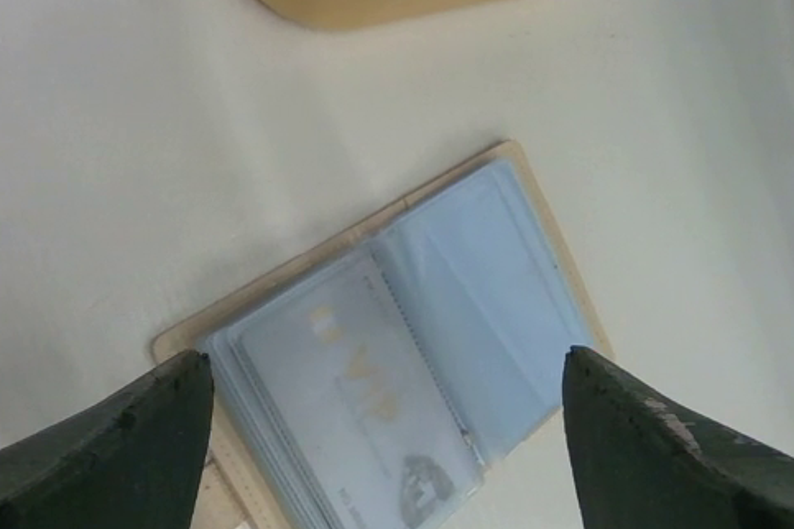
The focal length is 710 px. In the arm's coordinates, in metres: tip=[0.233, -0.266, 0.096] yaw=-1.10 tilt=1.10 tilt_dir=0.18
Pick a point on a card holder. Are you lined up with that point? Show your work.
Card holder: pixel (452, 270)
Where the gripper would land if lowered straight down: (268, 369)
Offset right in the image ≈ 0.070 m
Offset up in the image ≈ 0.035 m
Image right, in the arm's axes = (cos(yaw), sin(yaw)) = (cos(-1.10), sin(-1.10)) = (0.454, -0.891)
Image up, in the arm's axes = (-sin(yaw), cos(yaw)) = (0.891, 0.454)
Move = offset right · image right + offset up · image up = 0.070 · (0.454, -0.891) + 0.035 · (0.891, 0.454) = (0.063, -0.046) m
New position = tip + move = (0.233, -0.266) + (0.063, -0.046) = (0.296, -0.312) m
Length of the move = √(0.063² + (-0.046)²) = 0.078 m
Lined up (within 0.02 m)? 0.078 ≥ 0.02, so no
